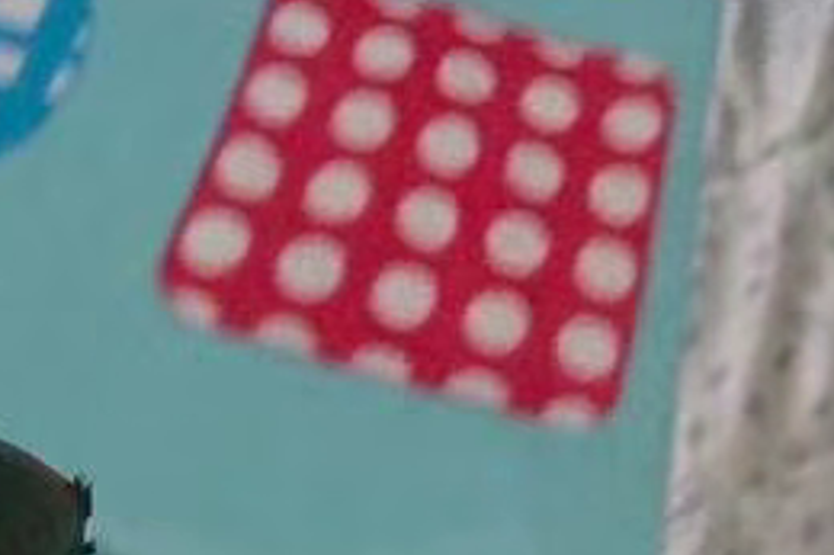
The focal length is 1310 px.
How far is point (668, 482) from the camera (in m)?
0.36
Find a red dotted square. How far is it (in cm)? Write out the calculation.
Pixel: (421, 210)
Edge pixels: (219, 135), (644, 257)
Span in the image = sqrt((644 - 219)**2 + (257 - 135)**2) = 442 px
Real span ~ 13.2 cm
Distance from the camera = focal length * real span / span in the image = 1310 * 13.2 / 442 = 39.1 cm
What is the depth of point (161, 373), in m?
0.35
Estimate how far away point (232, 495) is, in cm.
33.4
